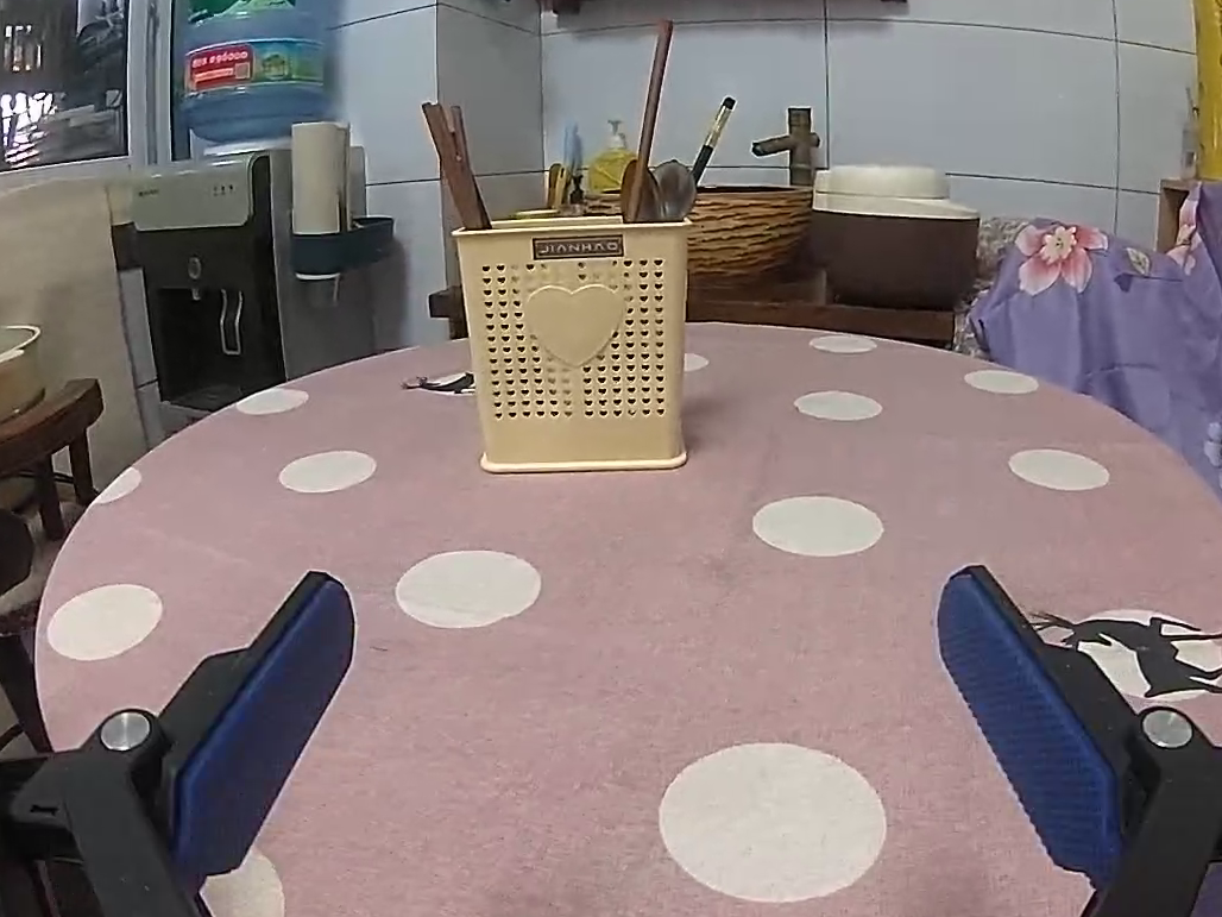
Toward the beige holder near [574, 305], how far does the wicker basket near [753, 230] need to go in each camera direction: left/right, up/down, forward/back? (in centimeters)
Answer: left by 19.5, down by 16.0, back by 60.1
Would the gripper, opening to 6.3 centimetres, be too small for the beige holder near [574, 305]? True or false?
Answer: true
